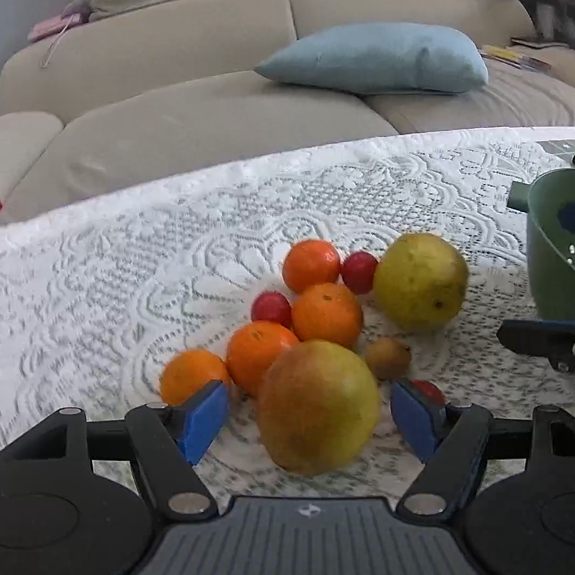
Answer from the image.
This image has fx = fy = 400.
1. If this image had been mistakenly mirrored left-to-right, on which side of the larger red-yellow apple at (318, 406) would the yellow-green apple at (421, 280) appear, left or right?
left
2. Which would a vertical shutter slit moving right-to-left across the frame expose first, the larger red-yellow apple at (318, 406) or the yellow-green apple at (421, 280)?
the yellow-green apple
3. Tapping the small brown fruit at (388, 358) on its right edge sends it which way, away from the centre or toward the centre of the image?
toward the centre
